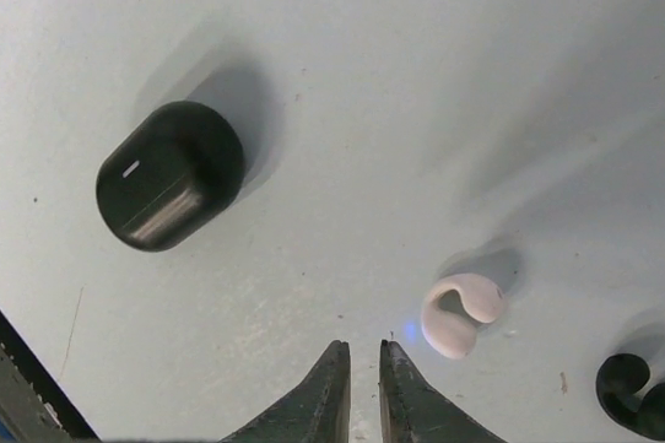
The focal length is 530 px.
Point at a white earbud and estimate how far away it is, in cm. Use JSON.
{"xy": [450, 331], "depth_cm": 17.1}
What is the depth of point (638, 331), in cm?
15.2
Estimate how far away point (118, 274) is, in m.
0.24
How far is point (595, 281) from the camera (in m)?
0.15
